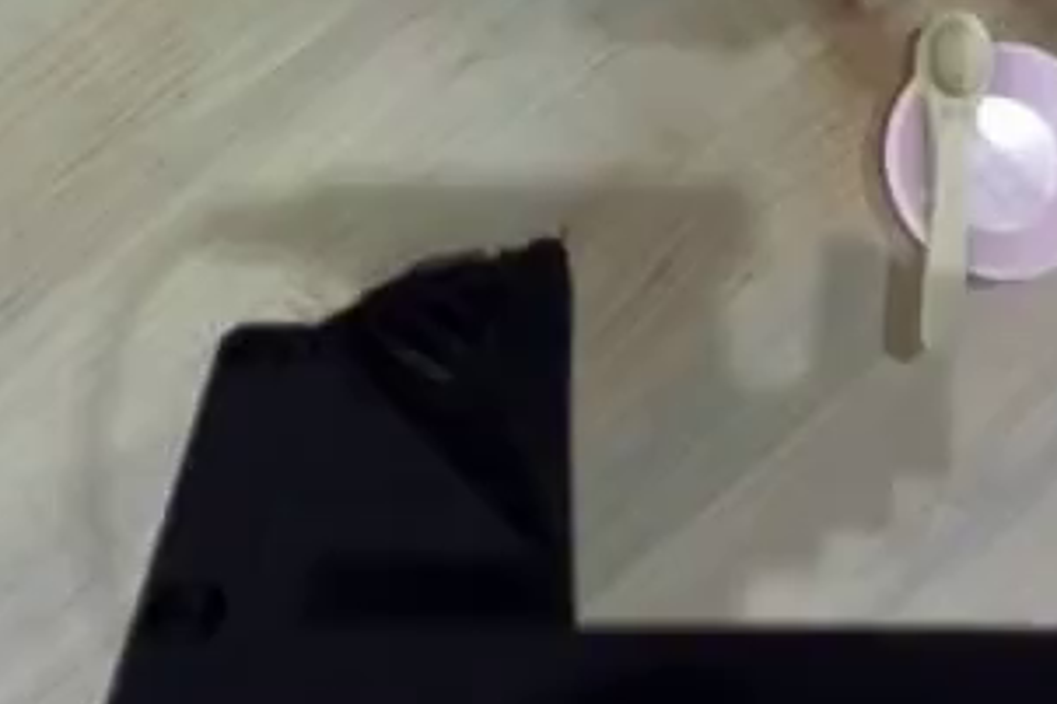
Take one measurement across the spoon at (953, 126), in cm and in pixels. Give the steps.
Physical size ≈ 10.0 cm
Edge pixels: (953, 15), (953, 316)
Size in pixels = 316 − 15 = 301 px
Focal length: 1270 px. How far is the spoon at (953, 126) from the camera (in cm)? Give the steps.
Depth = focal length × physical size ÷ size in pixels = 1270 × 10.0 ÷ 301 = 42.2 cm
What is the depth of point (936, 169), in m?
0.422
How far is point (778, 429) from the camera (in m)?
0.416
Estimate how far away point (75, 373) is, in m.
0.398
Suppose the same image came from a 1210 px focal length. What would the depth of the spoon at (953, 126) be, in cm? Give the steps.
Depth = focal length × physical size ÷ size in pixels = 1210 × 10.0 ÷ 301 = 40.2 cm
